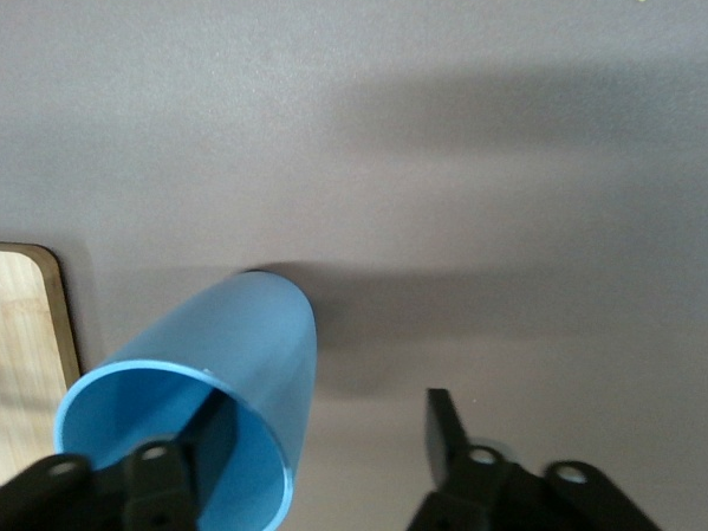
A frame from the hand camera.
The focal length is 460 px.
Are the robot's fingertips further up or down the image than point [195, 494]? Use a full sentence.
The robot's fingertips are further up in the image.
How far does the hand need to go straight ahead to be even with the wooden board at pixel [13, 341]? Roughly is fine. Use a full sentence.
Depth-wise, along the approach, the wooden board at pixel [13, 341] lies in front of the fingers by 84 mm.
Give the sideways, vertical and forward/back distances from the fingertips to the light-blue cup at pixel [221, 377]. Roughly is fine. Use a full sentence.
The displacement from the fingertips to the light-blue cup at pixel [221, 377] in the end-effector frame is 30 mm left, 29 mm up and 29 mm back.
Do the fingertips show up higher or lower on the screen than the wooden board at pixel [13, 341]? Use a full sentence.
In the photo, the fingertips appear lower than the wooden board at pixel [13, 341].
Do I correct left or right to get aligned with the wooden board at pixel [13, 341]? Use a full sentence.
From the hand's current position, the wooden board at pixel [13, 341] is to the left.
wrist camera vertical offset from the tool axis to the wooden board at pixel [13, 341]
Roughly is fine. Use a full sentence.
The gripper's vertical error to the wooden board at pixel [13, 341], expressed in its own frame, is 6 mm up.
